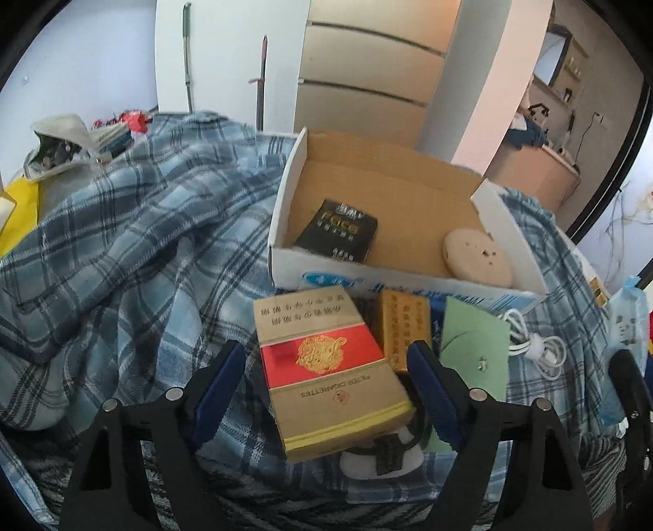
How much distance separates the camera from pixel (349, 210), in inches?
7.6 in.

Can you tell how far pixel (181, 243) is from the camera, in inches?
6.1 in.

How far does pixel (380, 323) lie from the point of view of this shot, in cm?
14.2 cm.

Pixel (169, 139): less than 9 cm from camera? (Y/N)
N.

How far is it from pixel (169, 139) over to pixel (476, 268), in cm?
35.0 cm.

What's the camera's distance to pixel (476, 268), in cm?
19.3 cm.

